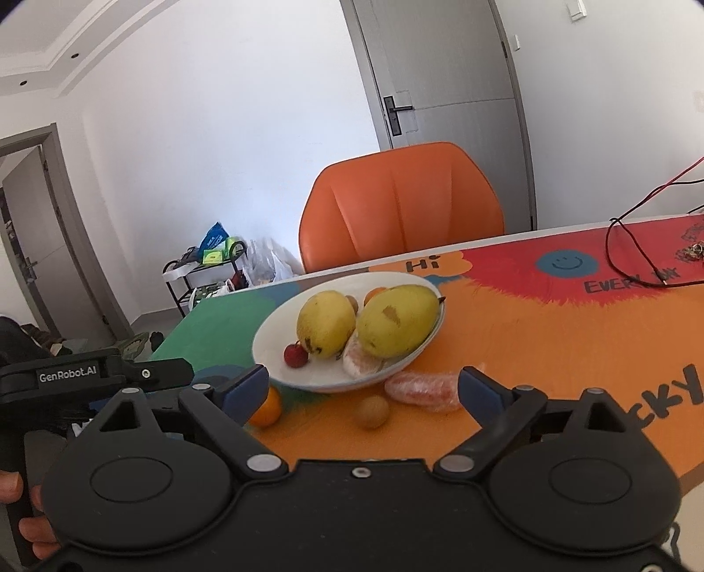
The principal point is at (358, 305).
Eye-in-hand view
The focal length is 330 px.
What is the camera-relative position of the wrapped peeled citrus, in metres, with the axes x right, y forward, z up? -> [0.047, 0.241, -0.077]
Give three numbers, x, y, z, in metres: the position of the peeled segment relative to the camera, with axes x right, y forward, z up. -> [0.000, 0.286, -0.064]
